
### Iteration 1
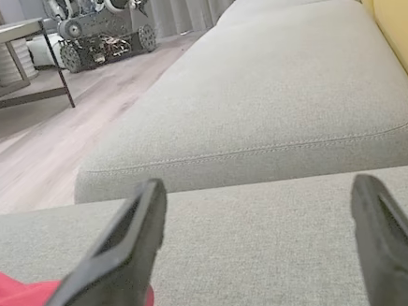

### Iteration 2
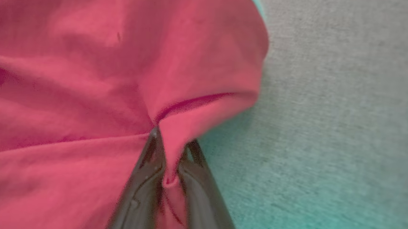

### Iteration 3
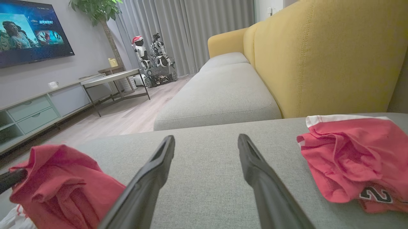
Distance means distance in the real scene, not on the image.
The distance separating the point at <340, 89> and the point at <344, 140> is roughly 385 mm.
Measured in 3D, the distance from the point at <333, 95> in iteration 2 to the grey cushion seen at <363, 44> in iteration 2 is 37 mm.
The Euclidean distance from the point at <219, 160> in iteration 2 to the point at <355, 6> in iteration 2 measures 122 mm.
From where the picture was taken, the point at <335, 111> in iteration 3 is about 504 mm away.
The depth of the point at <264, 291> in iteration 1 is 307 mm.
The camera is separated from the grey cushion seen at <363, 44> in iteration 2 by 128 mm.
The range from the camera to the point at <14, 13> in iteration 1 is 3981 mm.
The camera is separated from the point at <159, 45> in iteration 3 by 3238 mm.
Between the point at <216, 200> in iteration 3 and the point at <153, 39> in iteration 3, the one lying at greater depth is the point at <153, 39> in iteration 3.
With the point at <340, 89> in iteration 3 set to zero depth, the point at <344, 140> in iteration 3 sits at -273 mm.
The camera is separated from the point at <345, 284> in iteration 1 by 291 mm.
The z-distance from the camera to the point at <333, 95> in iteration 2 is 114 mm.
